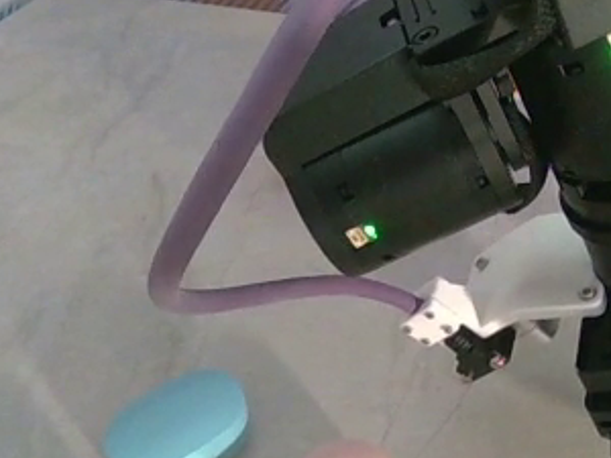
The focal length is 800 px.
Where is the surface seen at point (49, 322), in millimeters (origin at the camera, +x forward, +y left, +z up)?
(417, 127, -47)

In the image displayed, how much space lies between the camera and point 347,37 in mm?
224

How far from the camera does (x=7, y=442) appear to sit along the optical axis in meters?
0.361

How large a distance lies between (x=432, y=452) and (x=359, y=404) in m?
0.042

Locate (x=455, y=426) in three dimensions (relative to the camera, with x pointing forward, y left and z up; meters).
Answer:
(0.343, -0.066, -0.086)

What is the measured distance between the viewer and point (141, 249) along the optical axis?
0.457 metres

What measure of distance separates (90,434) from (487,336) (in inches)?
7.12

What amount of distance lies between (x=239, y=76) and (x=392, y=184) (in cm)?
40.7

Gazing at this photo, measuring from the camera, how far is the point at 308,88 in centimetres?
21.6

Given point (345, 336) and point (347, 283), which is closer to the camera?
point (347, 283)

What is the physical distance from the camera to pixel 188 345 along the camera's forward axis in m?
0.396

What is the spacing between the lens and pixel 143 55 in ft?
2.110

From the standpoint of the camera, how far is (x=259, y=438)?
0.349 metres

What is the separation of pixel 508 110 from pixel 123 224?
12.00 inches

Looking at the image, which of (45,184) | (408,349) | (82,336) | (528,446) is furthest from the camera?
(45,184)

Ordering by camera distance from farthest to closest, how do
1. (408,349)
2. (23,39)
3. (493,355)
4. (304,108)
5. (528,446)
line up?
(23,39)
(408,349)
(528,446)
(493,355)
(304,108)

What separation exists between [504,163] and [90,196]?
33.8cm

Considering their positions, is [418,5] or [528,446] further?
[528,446]

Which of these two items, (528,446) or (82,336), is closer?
(528,446)

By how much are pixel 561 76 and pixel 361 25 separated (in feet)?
0.186

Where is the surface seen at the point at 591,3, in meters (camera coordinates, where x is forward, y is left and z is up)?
(0.171, -0.063, 0.050)

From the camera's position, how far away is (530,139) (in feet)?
0.752

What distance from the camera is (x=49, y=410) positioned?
0.374 meters
